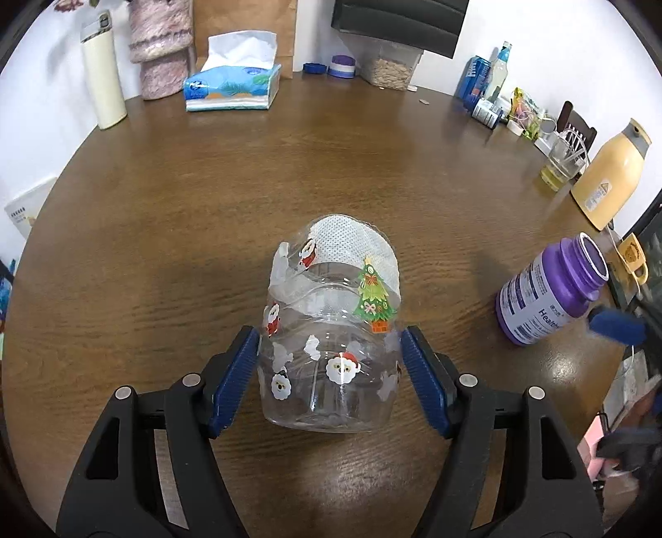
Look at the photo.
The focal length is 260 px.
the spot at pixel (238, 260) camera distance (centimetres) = 18.4
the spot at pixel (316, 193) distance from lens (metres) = 0.234
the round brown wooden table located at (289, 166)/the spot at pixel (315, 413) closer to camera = spot at pixel (315, 413)
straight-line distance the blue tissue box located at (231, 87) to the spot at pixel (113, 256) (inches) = 10.4
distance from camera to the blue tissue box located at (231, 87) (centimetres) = 27.1
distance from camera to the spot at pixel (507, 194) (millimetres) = 307
